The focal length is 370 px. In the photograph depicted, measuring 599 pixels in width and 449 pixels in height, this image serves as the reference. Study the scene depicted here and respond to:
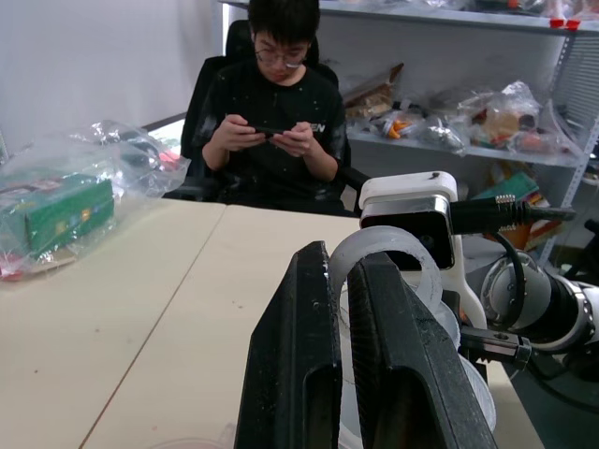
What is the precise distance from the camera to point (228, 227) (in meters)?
0.617

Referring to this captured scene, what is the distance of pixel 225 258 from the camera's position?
530 millimetres

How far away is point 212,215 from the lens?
25.68 inches

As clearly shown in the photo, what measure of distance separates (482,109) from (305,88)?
0.802 meters

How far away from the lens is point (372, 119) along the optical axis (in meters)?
1.541

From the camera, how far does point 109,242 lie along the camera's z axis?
0.542 meters

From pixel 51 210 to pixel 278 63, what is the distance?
708 millimetres

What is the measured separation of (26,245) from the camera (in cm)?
43.0

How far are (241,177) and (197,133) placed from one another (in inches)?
8.68

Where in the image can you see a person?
(277, 113)

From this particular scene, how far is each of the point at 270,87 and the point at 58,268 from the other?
2.641 feet

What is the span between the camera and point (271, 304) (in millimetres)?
76

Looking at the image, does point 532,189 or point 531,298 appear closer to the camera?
point 531,298

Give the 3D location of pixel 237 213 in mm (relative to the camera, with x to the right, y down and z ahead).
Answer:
(-112, -23, 667)

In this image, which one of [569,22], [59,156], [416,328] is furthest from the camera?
[569,22]

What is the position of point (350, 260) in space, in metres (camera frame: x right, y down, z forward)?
(0.012, 0.008, 0.088)

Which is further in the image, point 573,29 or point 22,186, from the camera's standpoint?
point 573,29

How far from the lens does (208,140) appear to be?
1.173 m
